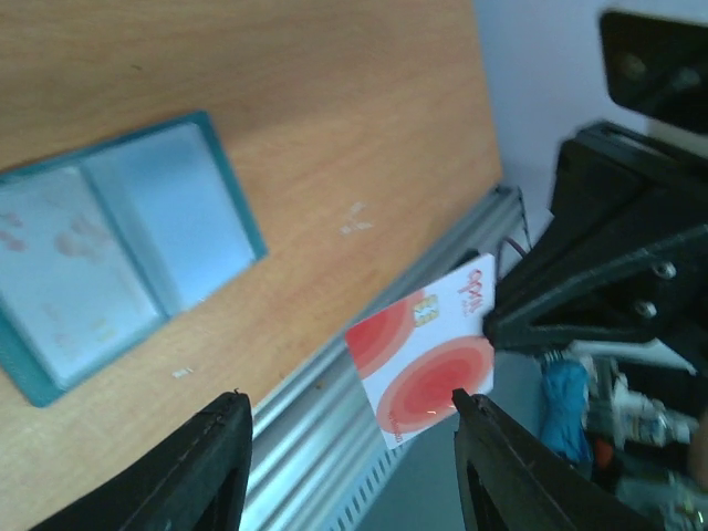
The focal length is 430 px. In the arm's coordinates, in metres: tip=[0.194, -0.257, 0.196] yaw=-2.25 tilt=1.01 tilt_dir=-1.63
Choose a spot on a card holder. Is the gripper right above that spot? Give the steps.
Card holder: at (124, 229)
Spot straight below the gripper: (63, 344)
Offset right in the picture ≈ 0.025 m
Offset up in the picture ≈ 0.058 m
Picture right, in the arm's axes = (cos(yaw), sin(yaw)) = (cos(-2.25), sin(-2.25)) = (-0.628, -0.778)
Picture up, in the arm's axes = (-sin(yaw), cos(yaw)) = (0.778, -0.628)
Move = offset right × picture right + offset up × picture up = 0.025 × (-0.628, -0.778) + 0.058 × (0.778, -0.628) = (0.029, -0.056) m
Goal = tip + move = (0.194, -0.257) + (0.029, -0.056) = (0.223, -0.313) m
Distance to move = √(0.029² + (-0.056)²) = 0.063 m
Lined up (within 0.02 m)? 0.063 ≥ 0.02, so no
